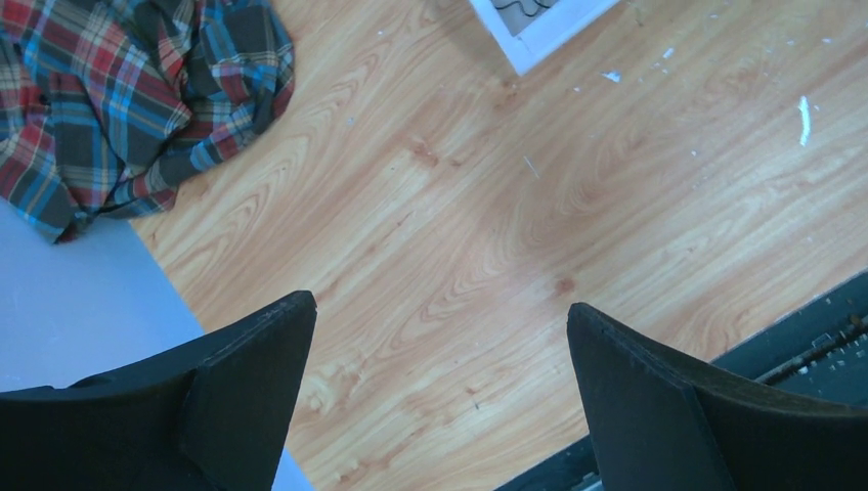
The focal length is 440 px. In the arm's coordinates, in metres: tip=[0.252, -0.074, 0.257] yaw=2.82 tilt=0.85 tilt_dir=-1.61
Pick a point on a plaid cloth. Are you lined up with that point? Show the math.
Plaid cloth: pixel (145, 82)
Going straight down, the gripper lands at: (529, 254)
Gap right in the picture ≈ -0.355 m
Gap up in the picture ≈ 0.155 m
Picture right, in the arm's axes = (cos(yaw), sin(yaw)) = (cos(2.82), sin(2.82)) = (-0.949, 0.316)
Picture up, in the arm's axes = (-sin(yaw), cos(yaw)) = (-0.316, -0.949)
Move = gap right × picture right + gap up × picture up = -0.355 × (-0.949, 0.316) + 0.155 × (-0.316, -0.949) = (0.288, -0.259) m
Target = tip + move = (0.252, -0.074) + (0.288, -0.259) = (0.540, -0.333) m
Length of the move = √(0.288² + (-0.259)²) = 0.387 m
Lined up (within 0.02 m)? 0.387 ≥ 0.02, so no
